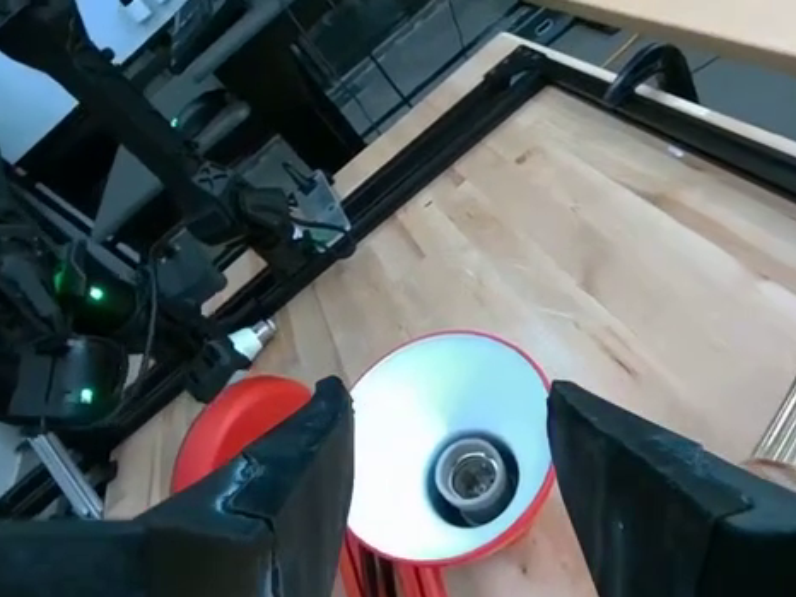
How far in the gripper's pointing direction does the shade seen at column 446, row 445 lie beyond the fingertips? Reply in plain English.

Approximately 19.2 centimetres.

